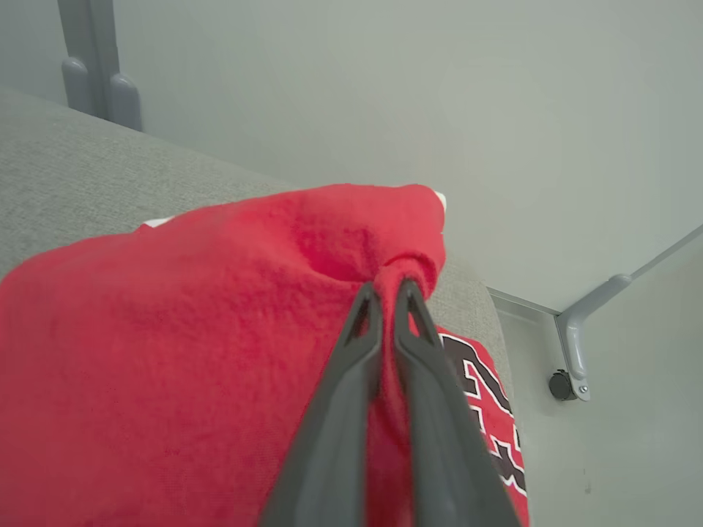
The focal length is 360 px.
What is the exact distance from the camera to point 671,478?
71.5cm

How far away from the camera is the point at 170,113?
23.09 inches

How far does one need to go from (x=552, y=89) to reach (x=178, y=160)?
46.5cm

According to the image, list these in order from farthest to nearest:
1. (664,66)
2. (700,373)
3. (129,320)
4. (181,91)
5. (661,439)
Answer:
(700,373) > (661,439) > (181,91) > (664,66) > (129,320)

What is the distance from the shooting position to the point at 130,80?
0.555 meters

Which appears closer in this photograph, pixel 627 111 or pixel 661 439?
pixel 627 111

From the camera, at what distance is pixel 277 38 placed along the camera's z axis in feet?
1.568

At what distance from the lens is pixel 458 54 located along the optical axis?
1.491ft

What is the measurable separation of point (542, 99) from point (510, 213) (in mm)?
199

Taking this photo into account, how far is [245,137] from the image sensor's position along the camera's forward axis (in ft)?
1.952

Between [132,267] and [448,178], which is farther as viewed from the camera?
[448,178]

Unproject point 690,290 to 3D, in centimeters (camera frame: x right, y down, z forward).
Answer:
(125.9, 10.3, 124.2)

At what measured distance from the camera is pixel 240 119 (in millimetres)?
575

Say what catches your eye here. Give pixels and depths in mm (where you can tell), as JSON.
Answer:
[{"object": "grey frame leg", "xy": [575, 344], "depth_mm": 746}, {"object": "garment", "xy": [162, 330]}]

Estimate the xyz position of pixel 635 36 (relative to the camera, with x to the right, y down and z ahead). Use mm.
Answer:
(342, -275, 402)

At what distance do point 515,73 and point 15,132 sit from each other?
51.9 centimetres

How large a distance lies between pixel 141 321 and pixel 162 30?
534mm

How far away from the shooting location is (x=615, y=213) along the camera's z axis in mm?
584
